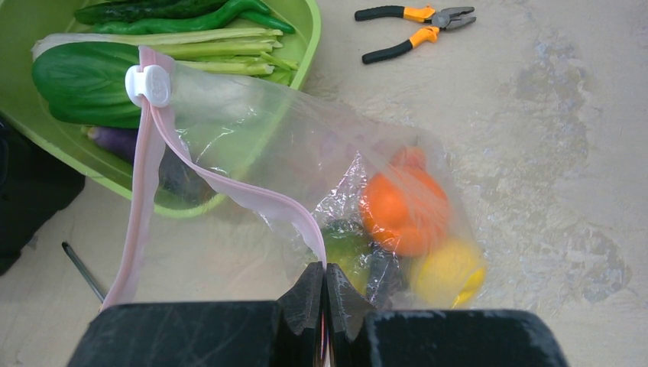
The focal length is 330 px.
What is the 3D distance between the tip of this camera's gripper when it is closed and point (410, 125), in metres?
0.28

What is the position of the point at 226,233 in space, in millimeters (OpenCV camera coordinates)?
(-122, 54, 393)

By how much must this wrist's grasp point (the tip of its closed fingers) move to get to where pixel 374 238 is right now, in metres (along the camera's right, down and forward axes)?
(0.042, 0.009, 0.147)

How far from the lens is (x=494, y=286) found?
0.36 meters

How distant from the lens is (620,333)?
33.9cm

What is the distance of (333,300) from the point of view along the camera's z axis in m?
0.09

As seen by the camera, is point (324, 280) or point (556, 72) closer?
point (324, 280)

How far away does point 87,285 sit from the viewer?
1.312 feet

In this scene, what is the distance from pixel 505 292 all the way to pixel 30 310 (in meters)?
0.56

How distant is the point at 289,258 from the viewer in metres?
0.38

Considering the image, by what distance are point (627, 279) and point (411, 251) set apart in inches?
9.80

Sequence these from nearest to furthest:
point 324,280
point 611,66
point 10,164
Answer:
point 324,280 → point 10,164 → point 611,66

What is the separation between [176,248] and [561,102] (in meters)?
0.48

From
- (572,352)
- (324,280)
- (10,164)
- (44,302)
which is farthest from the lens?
(44,302)

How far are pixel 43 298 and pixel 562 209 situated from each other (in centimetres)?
62.0

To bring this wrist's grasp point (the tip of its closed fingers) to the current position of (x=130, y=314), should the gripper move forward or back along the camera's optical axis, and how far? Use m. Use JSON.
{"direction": "back", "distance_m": 0.113}

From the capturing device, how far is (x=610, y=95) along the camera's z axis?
14.69 inches

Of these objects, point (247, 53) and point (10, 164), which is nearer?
point (10, 164)

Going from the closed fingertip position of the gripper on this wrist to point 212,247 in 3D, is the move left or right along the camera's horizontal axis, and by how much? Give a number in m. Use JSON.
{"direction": "left", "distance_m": 0.137}

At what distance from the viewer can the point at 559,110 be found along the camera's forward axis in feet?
1.23

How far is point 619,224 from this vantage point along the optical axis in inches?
13.91

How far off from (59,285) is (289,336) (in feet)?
1.64

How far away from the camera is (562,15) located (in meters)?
0.39

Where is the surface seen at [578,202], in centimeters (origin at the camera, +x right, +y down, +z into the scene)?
(27.3, 1.6, 36.0)

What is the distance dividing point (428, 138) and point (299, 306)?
33.4cm

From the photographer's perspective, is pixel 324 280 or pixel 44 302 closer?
pixel 324 280

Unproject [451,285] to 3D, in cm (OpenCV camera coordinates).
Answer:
(11.1, 8.9, 30.1)
